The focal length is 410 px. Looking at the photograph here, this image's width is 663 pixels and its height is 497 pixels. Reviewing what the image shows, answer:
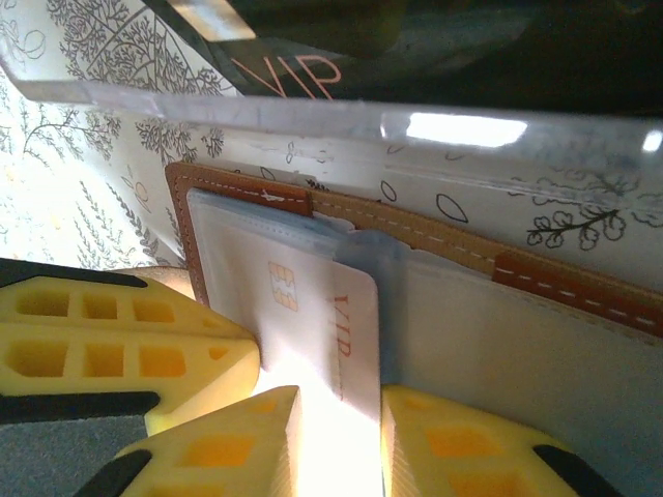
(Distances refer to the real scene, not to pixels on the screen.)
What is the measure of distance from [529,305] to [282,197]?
0.187 ft

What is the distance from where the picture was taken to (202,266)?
126 millimetres

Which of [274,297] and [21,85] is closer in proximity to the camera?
[274,297]

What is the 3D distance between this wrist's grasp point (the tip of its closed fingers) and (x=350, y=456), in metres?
0.020

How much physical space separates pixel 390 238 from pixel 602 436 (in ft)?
0.165

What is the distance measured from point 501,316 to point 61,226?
0.804ft

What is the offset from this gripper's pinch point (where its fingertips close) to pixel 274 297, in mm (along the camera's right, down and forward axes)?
(-16, -23, 8)

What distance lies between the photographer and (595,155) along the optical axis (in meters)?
0.056

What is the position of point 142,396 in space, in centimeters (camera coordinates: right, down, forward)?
(-3.9, 3.0, 8.1)

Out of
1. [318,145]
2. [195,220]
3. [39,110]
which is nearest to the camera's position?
[318,145]

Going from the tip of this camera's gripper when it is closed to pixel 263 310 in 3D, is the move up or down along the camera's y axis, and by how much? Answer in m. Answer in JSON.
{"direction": "up", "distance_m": 0.019}

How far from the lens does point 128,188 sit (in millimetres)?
154

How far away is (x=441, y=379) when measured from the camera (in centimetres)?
8.5

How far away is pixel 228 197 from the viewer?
0.107 m

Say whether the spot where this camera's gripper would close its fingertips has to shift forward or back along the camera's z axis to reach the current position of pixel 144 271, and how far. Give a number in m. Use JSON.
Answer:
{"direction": "forward", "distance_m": 0.070}

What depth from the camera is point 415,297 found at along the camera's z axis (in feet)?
0.267

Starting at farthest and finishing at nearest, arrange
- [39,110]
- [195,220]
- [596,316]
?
[39,110]
[195,220]
[596,316]

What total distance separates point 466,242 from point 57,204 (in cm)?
22.8

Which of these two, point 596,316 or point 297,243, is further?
point 297,243

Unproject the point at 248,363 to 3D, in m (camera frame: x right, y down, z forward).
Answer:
(-0.023, 0.031, 0.109)

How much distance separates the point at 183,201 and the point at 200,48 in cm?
4.5

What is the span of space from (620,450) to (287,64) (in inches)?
3.66

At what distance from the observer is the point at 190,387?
8.8 centimetres

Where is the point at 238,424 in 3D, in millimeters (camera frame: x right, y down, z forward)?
(-17, 31, 72)

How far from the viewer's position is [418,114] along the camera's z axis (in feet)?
0.229

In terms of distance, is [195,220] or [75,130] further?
[75,130]

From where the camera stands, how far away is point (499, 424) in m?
0.070
